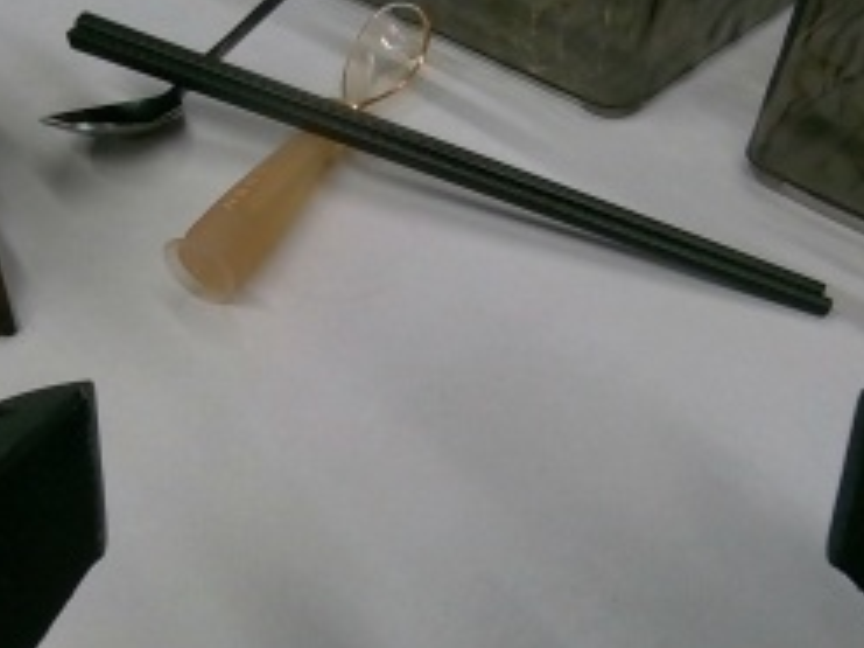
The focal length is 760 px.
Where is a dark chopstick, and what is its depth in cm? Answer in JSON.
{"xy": [113, 43], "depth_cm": 23.8}
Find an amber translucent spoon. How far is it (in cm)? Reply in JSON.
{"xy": [215, 257], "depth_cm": 19.4}
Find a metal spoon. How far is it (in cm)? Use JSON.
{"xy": [124, 117], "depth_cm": 24.1}
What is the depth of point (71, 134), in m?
0.256
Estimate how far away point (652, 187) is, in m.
0.212
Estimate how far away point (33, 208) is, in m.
0.232
